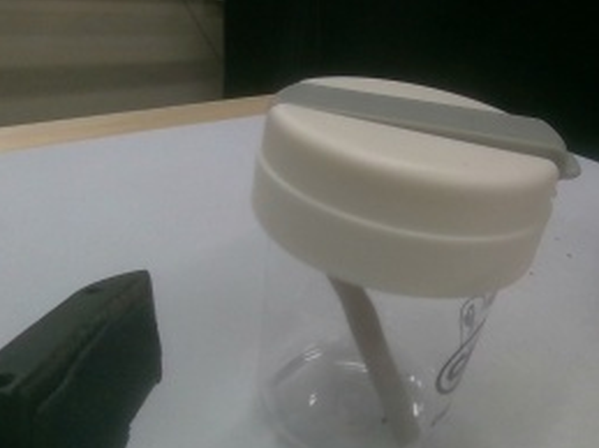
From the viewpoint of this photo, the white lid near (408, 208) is 10.7 centimetres away.
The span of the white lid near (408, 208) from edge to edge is 3.9 centimetres.
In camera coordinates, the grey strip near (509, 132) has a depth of 13.0 centimetres.
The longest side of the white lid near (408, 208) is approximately 7.3 centimetres.
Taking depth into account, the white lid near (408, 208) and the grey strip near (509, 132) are 4.3 centimetres apart.
